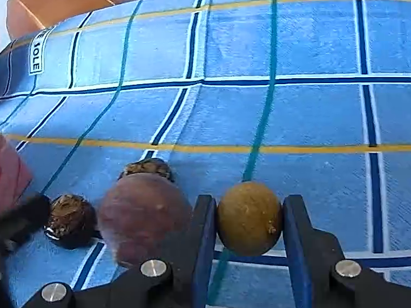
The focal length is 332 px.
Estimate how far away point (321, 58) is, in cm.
27.3
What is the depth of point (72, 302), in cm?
6.2
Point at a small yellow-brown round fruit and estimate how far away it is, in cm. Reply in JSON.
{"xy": [248, 224], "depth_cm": 10.8}
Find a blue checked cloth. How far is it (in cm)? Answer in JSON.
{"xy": [350, 114], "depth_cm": 23.0}
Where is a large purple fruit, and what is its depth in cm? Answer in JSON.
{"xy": [142, 223], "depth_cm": 13.8}
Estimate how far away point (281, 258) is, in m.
0.154
